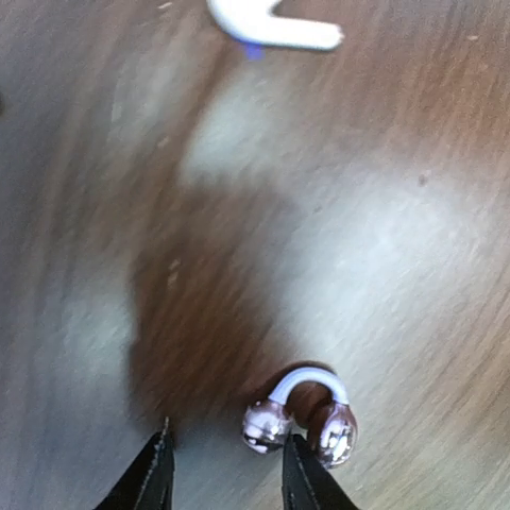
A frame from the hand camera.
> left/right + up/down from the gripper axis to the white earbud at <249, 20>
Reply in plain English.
To center the white earbud at <249, 20> on the tool axis, the gripper moves 0.004 metres right and 0.109 metres up.
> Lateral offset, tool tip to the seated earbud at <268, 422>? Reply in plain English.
The TCP must translate sideways to align with the seated earbud at <268, 422>, by 0.011 metres right.
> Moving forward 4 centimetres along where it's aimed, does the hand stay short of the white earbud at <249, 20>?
nope
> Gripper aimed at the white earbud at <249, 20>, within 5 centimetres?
nope
